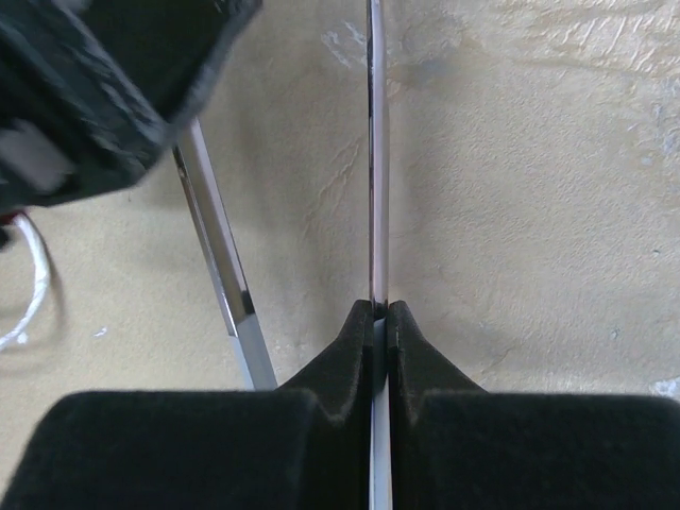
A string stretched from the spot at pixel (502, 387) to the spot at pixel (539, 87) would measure 107mm.
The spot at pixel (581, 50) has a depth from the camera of 142mm.
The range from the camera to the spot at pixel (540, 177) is 151mm.
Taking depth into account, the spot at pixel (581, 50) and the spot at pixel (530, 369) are 111mm apart.
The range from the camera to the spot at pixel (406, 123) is 158mm.
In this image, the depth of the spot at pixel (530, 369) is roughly 162mm.
